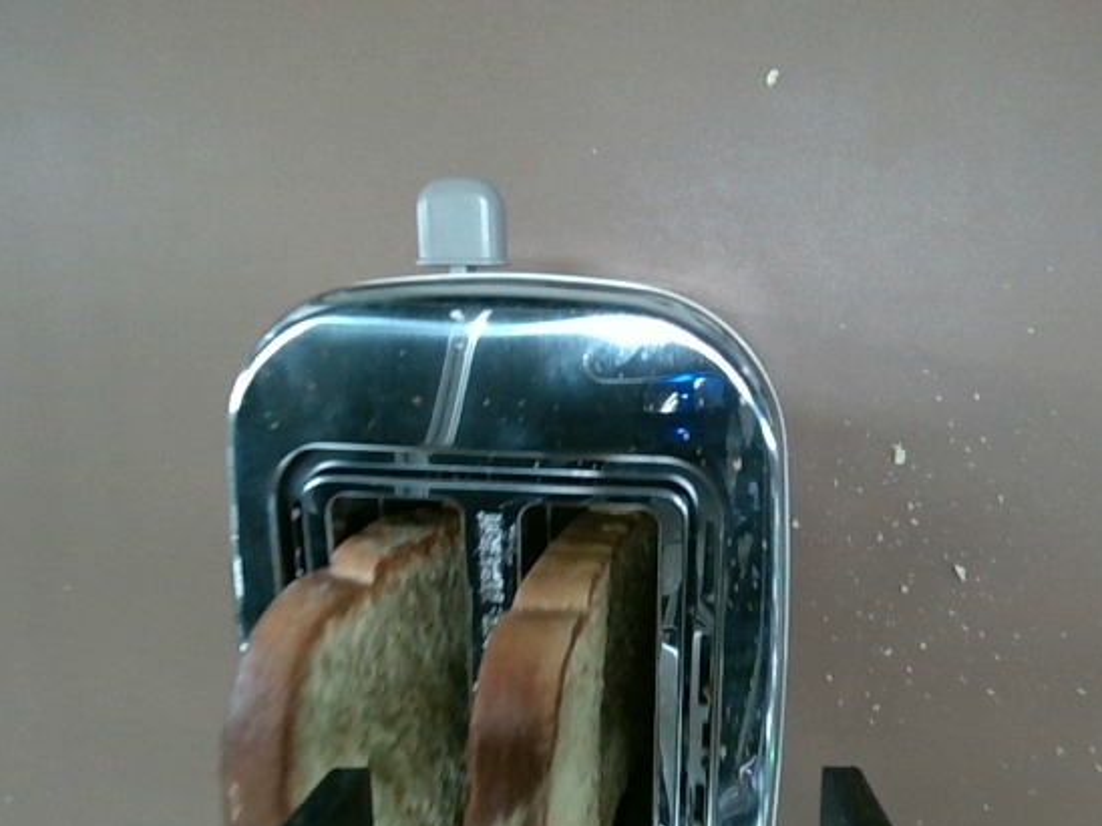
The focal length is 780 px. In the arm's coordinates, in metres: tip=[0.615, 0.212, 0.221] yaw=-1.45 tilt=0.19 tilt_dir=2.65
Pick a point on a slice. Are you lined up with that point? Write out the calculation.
Slice: at (352, 672)
Going straight down, the gripper lands at: (629, 675)
Gap right in the picture ≈ -0.063 m
Gap up in the picture ≈ 0.014 m
Picture right, in the arm's axes = (cos(yaw), sin(yaw)) = (cos(-1.45), sin(-1.45)) = (0.121, -0.993)
Picture up, in the arm's axes = (-sin(yaw), cos(yaw)) = (0.993, 0.121)
Move = gap right × picture right + gap up × picture up = -0.063 × (0.121, -0.993) + 0.014 × (0.993, 0.121) = (0.006, 0.064) m
Goal = tip + move = (0.615, 0.212) + (0.006, 0.064) = (0.621, 0.276) m
Distance to move = √(0.006² + 0.064²) = 0.064 m
Lined up (within 0.02 m)? 0.064 ≥ 0.02, so no
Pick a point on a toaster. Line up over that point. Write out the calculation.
Toaster: at (509, 400)
Going straight down, the gripper lands at: (629, 675)
Gap right in the picture ≈ -0.026 m
Gap up in the picture ≈ 0.077 m
Picture right, in the arm's axes = (cos(yaw), sin(yaw)) = (cos(-1.45), sin(-1.45)) = (0.121, -0.993)
Picture up, in the arm's axes = (-sin(yaw), cos(yaw)) = (0.993, 0.121)
Move = gap right × picture right + gap up × picture up = -0.026 × (0.121, -0.993) + 0.077 × (0.993, 0.121) = (0.073, 0.035) m
Goal = tip + move = (0.615, 0.212) + (0.073, 0.035) = (0.688, 0.247) m
Distance to move = √(0.073² + 0.035²) = 0.081 m
Lined up to begin with (within 0.02 m)? 0.081 ≥ 0.02, so no
